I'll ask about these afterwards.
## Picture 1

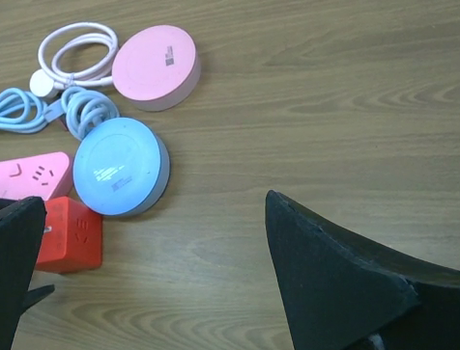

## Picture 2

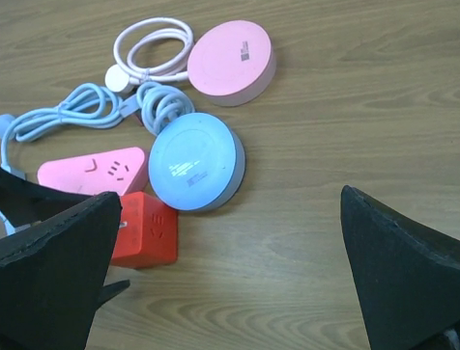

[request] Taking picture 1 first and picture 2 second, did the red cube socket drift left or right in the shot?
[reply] Right
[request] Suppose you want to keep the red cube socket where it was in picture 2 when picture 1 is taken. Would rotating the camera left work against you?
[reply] No
